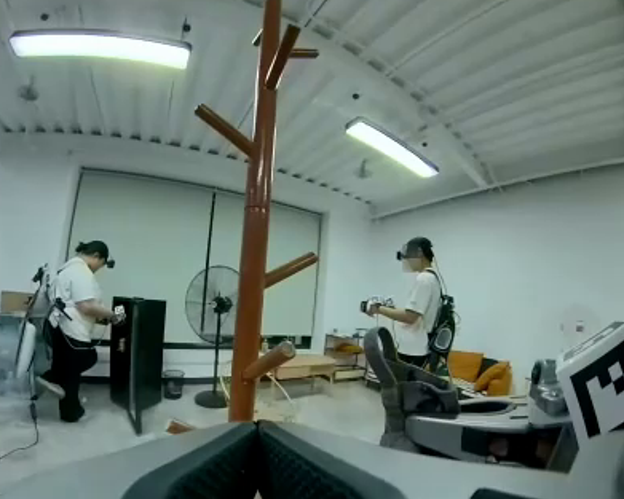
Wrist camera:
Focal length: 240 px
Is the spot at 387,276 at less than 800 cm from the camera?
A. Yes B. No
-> A. Yes
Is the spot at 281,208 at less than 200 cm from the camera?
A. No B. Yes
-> A. No
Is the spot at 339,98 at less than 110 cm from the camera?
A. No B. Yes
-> A. No
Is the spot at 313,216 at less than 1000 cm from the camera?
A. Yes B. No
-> A. Yes
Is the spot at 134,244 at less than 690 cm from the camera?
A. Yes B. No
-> A. Yes
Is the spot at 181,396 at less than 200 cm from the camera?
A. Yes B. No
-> B. No
